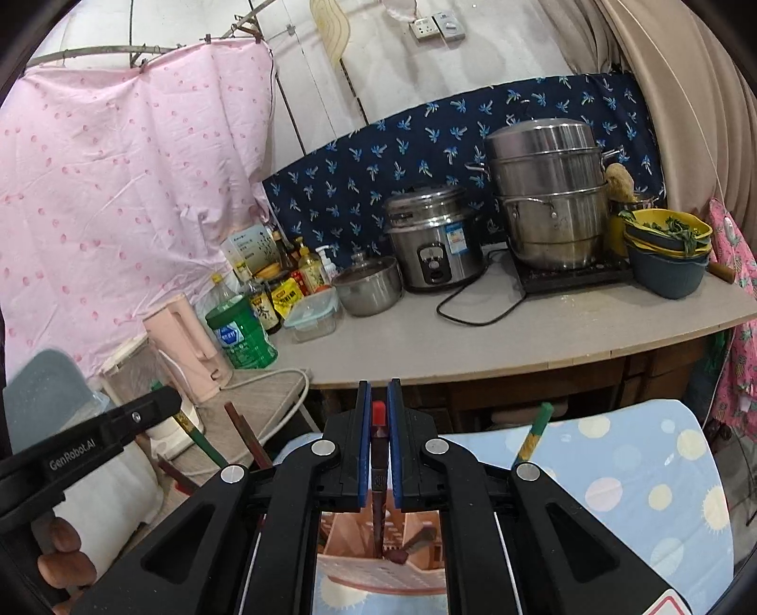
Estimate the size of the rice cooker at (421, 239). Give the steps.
Actual size ≈ 21.8 cm
Edges: (392, 245), (475, 231)
Size in pixels = √((475 − 392)² + (245 − 231)²) = 84 px
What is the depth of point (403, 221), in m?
0.69
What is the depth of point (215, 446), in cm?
42.4
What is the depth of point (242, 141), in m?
0.85
